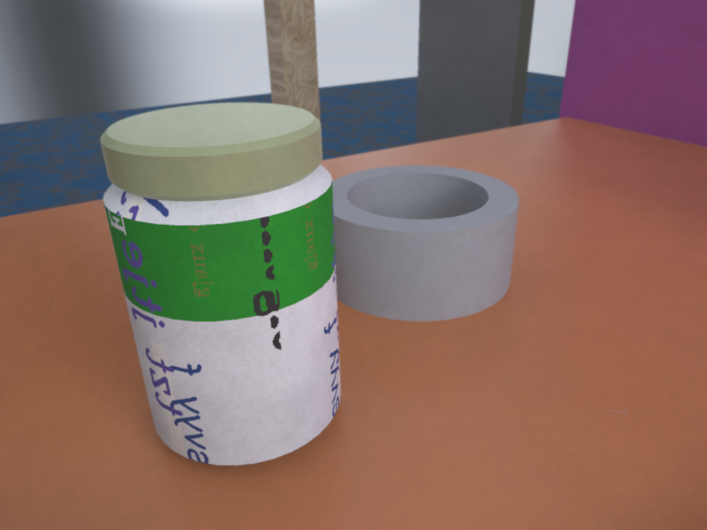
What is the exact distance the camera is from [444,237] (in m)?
0.263

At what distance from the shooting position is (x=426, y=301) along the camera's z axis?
27.8 cm

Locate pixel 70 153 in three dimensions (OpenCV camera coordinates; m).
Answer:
(-1.550, -0.611, 3.126)

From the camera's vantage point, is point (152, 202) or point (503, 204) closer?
point (152, 202)

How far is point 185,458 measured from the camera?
0.669 ft

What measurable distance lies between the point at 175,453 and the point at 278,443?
4.2 cm

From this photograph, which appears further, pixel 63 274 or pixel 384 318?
pixel 63 274

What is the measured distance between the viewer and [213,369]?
0.574 ft

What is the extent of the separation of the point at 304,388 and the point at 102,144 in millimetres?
98

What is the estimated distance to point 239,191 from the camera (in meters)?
0.155

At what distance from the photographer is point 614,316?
0.283 metres

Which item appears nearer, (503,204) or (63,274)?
(503,204)

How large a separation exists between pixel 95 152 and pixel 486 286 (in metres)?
3.282

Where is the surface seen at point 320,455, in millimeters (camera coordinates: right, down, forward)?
(-12, 68, 204)

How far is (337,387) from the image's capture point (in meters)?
0.215

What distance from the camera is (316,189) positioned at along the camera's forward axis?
0.569 feet
